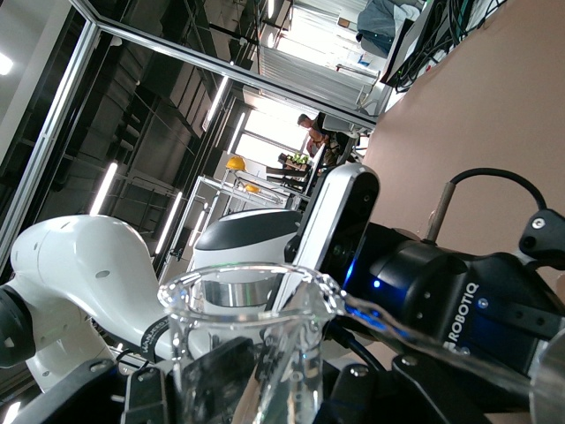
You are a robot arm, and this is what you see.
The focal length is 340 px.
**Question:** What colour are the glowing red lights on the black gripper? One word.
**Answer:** Blue

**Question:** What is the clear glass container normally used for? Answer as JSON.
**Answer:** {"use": "holding liquids"}

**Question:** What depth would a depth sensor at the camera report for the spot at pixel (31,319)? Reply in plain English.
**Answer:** The distance between the camera and the spot at pixel (31,319) comes out to 42.1 cm.

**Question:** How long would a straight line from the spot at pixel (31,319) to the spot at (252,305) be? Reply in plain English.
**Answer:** From the spot at pixel (31,319) to the spot at (252,305) it is 43.8 cm.

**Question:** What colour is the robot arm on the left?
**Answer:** Mostly white with black

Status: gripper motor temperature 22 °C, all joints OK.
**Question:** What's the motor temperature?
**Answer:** 22 °C

